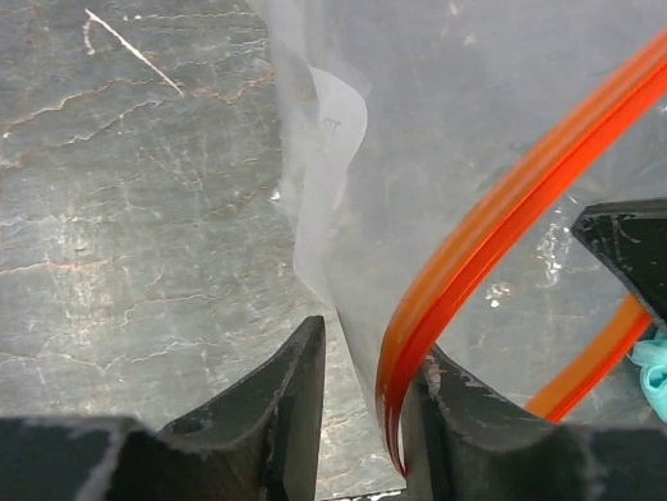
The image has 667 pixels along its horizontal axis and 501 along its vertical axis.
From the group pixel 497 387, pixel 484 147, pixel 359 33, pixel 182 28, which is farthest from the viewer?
pixel 497 387

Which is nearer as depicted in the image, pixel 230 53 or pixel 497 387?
pixel 230 53

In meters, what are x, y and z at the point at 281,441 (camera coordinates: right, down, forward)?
(-0.008, 0.029, 0.074)

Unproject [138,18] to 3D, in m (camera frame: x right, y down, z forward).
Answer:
(-0.118, -0.141, 0.312)

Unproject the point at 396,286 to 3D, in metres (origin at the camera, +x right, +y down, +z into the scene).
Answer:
(0.048, 0.027, 0.370)

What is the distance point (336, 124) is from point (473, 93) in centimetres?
10.9

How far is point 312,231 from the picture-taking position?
1.156 feet

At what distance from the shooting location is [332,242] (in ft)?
1.17

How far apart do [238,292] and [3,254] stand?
5.46 inches

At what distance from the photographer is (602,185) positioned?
409 millimetres

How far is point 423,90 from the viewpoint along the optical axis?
361 millimetres

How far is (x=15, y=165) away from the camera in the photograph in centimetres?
30.4

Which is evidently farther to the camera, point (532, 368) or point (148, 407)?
point (532, 368)

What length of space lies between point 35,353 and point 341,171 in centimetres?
22.7

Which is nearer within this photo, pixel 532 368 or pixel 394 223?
pixel 394 223

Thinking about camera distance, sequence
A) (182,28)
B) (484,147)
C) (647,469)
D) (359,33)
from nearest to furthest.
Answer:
(647,469) → (182,28) → (359,33) → (484,147)

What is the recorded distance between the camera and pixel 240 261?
341 millimetres

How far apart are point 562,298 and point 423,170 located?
16.8cm

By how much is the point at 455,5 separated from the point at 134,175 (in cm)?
25.3

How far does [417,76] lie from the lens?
1.175ft

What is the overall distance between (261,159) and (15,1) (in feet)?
0.52

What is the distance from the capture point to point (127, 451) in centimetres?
3.5

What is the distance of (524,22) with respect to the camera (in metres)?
0.38
